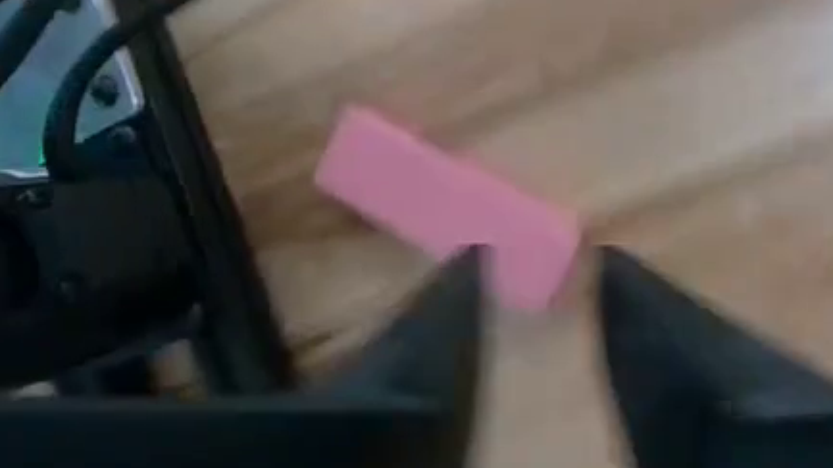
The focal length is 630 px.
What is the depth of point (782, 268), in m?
0.168
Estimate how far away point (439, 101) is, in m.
0.187
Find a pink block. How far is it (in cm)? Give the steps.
Pixel: (418, 191)
Edges: (327, 150), (566, 275)
Span in pixels = √((566 - 327)² + (275 - 150)²) = 270 px
Actual span ≈ 7.6 cm
Distance = focal length × actual span / span in pixels = 630 × 7.6 / 270 = 17.7 cm
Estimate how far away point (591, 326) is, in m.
0.180
